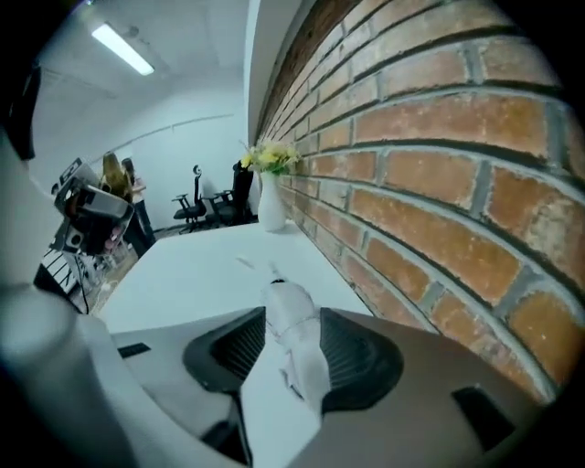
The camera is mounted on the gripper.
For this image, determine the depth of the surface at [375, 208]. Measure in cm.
17 centimeters
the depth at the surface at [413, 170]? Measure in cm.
11 centimeters
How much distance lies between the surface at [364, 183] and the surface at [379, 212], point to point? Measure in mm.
51 millimeters
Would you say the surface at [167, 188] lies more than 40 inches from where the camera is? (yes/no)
yes
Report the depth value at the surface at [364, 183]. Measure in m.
0.18 meters
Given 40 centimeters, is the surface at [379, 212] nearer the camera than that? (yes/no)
yes
